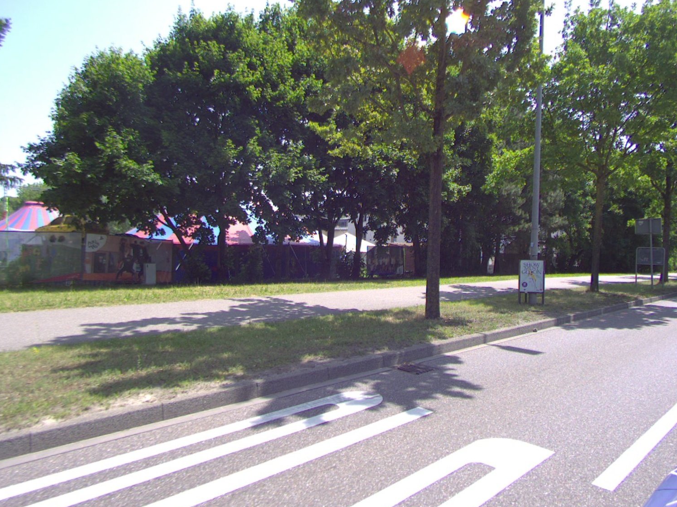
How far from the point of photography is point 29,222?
7145 centimetres

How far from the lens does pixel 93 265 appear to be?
55.9 ft

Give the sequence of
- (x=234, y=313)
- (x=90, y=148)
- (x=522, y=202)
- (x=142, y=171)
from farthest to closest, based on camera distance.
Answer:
1. (x=522, y=202)
2. (x=90, y=148)
3. (x=142, y=171)
4. (x=234, y=313)

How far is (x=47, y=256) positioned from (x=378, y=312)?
12.9 metres

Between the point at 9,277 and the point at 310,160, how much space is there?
1109 cm

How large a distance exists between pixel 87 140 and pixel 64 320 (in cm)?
1067

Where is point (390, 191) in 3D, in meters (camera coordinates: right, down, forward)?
(2.33, -2.66, 20.05)

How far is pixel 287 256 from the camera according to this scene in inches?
1120

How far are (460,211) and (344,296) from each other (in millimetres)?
19704

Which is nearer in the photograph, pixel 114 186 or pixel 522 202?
pixel 114 186

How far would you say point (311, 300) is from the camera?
435 inches

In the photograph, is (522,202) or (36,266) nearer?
(36,266)

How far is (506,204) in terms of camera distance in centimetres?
2934

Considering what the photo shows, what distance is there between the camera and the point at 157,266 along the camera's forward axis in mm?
18583

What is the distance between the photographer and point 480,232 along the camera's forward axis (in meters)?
30.0

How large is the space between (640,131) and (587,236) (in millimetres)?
30257

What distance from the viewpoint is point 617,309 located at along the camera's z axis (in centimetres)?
1260

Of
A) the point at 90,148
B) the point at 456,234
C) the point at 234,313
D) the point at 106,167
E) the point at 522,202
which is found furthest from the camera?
the point at 456,234

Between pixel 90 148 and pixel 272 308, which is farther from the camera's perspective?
pixel 90 148

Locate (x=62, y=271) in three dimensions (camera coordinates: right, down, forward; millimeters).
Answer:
(-10189, 644, 16258)

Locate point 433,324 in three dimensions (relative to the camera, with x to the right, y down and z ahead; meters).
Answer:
(1.78, 1.28, 8.50)

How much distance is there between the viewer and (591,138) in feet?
57.2

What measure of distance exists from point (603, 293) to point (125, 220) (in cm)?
1640
